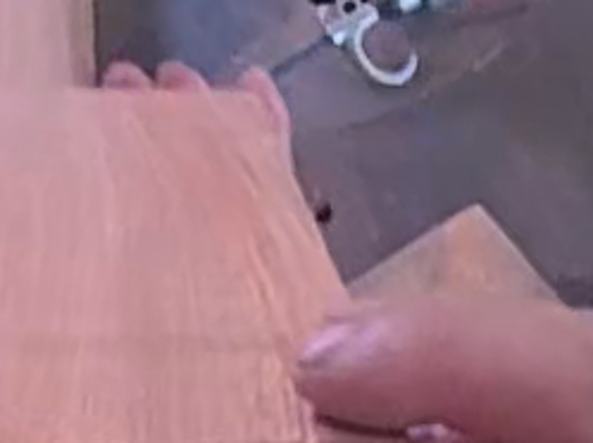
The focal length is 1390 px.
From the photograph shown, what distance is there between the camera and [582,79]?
2.384 feet

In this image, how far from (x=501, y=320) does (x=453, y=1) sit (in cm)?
55.7

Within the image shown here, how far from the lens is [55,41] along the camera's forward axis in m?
0.75

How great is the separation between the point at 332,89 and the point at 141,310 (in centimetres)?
48.6

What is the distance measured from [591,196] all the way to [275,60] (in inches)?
7.25

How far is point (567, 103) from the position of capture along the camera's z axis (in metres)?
0.72

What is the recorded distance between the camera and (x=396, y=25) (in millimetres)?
761

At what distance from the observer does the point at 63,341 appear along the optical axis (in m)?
0.25

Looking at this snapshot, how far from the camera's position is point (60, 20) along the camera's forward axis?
76.4 cm

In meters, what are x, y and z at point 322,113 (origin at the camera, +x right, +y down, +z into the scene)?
(0.014, -0.058, 0.745)

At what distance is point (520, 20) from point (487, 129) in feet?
0.23

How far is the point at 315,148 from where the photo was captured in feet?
2.43

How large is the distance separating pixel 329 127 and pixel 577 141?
132 mm

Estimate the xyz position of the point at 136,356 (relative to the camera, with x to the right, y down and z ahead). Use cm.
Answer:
(-2.7, 2.3, 24.6)

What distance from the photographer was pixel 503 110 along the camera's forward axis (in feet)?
2.38

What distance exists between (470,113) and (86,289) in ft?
1.55

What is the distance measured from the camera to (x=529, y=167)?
0.71 meters

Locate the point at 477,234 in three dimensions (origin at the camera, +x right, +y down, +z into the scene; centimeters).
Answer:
(7.8, 0.6, 60.0)
